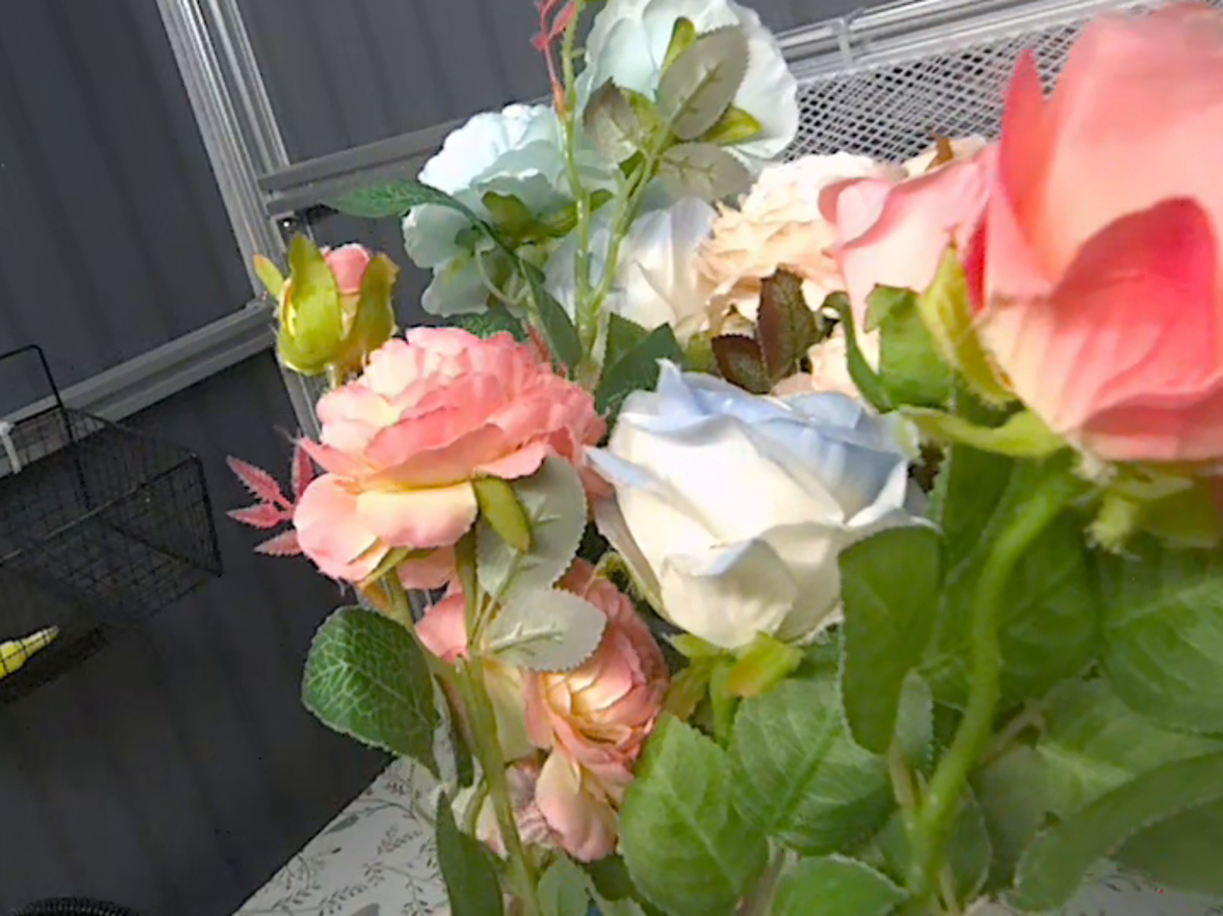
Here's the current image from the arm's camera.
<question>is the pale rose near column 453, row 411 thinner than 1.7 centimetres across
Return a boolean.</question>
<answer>False</answer>
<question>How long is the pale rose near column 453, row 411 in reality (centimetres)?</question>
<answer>~6.8 centimetres</answer>
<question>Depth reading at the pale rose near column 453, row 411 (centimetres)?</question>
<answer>~24.6 centimetres</answer>
